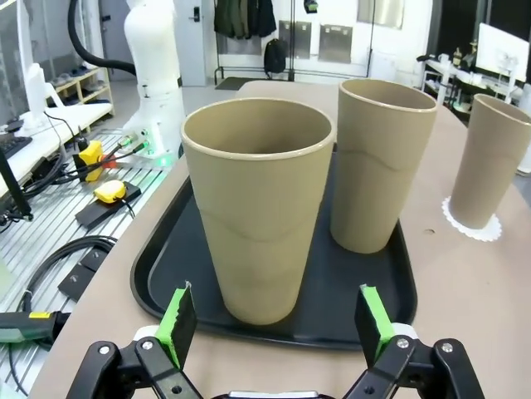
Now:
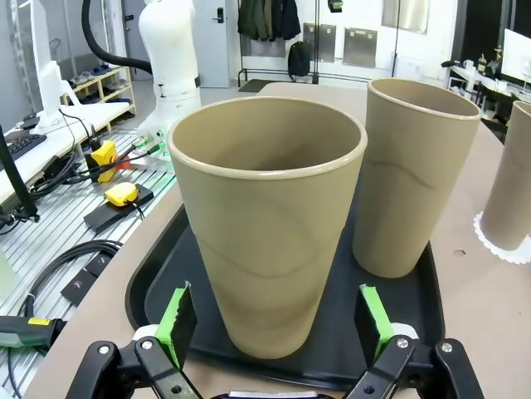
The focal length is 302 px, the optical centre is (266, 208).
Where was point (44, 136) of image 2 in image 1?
[30, 138]
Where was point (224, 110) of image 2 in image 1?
[220, 110]
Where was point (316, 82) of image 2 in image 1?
[292, 79]
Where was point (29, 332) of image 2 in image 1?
[30, 325]
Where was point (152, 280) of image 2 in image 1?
[152, 264]
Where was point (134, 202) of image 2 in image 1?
[123, 198]
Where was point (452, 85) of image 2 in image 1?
[427, 78]
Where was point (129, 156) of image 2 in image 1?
[115, 155]
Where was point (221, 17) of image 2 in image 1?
[198, 16]
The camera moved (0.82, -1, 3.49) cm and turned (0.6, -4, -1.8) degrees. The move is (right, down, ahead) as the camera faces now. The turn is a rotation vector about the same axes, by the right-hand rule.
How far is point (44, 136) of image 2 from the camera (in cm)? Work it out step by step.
Same point in image 1: (30, 138)
Lens distortion: too large to triangulate
Depth by eye ≈ 74.9 cm
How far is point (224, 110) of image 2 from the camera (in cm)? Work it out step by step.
Same point in image 1: (220, 110)
Lens distortion: small
With the camera's turn undone = (220, 110) rotated by (-0.6, 4, 1.8) degrees = (244, 113)
Parallax in x = 244 - 224 = 20 px
Pixels from centre = 244 - 266 = -22 px
Depth = (focal length * move right - pixels from centre * move ahead) / parallax = (302 * 0.82 - (-22) * 3.49) / 20 = (247.64 - (-76.78)) / 20 = 324.42 / 20 = 16.2 cm
